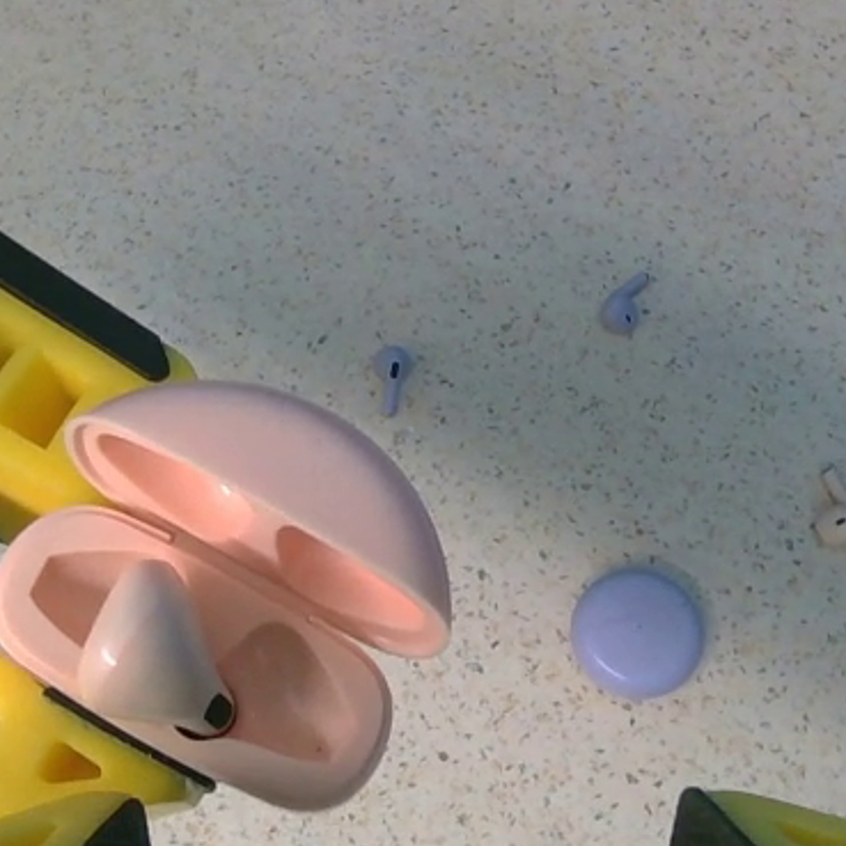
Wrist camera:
Is the closed round lilac-purple case at 636,631 outside the sphere of radius 60 cm centered on the gripper fingertips?
Answer: No
Should the lilac-purple earbud at 627,303 be moved right or left so that it lands in the horizontal middle of the photo?
Answer: Left
in the photo, does the closed round lilac-purple case at 636,631 have to go down or up to get to the lilac-purple earbud at 627,303?
Answer: Up
